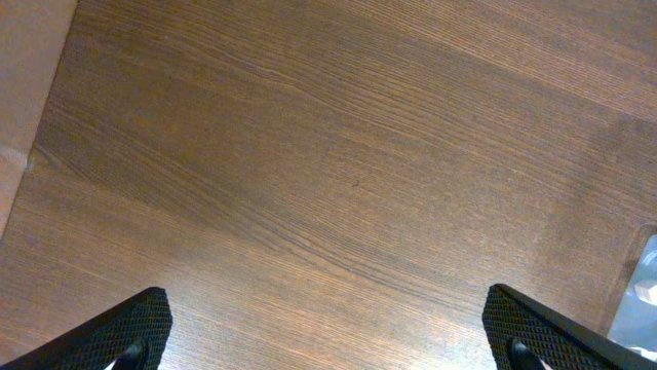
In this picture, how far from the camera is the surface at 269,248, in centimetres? 37.2
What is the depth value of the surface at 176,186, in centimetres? 37.2
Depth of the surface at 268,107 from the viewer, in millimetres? 367
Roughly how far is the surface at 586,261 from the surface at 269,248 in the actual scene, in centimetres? 35.2
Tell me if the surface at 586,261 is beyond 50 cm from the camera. no
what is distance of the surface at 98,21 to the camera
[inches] 14.5
